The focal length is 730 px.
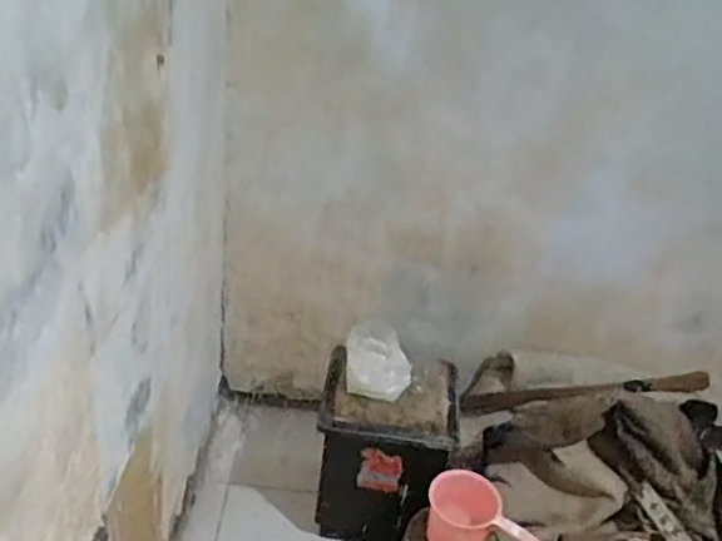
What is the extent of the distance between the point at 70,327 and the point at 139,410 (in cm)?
37.0

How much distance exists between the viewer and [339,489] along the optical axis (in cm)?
162.0

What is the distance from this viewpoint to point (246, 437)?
6.039 feet

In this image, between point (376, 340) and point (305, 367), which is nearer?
point (376, 340)

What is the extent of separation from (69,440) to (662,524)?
1.18 meters

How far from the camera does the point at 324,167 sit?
1562 millimetres

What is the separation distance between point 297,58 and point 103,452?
0.82m

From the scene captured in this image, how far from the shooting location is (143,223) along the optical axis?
1065 millimetres

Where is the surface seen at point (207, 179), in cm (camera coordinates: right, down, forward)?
(-31.9, -18.9, 152.2)

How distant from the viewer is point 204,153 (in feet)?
4.87

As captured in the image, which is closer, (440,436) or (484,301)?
(440,436)

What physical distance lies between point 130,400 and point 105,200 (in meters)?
0.37

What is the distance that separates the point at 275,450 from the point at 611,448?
79.9cm

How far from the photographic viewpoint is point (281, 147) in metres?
1.56

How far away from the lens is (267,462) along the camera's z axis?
1800 millimetres

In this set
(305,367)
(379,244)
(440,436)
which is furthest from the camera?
(305,367)

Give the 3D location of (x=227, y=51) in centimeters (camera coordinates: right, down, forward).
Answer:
(-27.1, -44.4, 148.6)

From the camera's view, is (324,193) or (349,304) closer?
(324,193)

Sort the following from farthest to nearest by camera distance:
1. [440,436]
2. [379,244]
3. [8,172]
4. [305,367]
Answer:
1. [305,367]
2. [379,244]
3. [440,436]
4. [8,172]

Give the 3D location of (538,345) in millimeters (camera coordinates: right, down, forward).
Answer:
(442, 186, 1822)

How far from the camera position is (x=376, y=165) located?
1.53 meters

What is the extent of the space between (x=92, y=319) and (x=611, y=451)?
3.586 feet

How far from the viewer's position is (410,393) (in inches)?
58.62
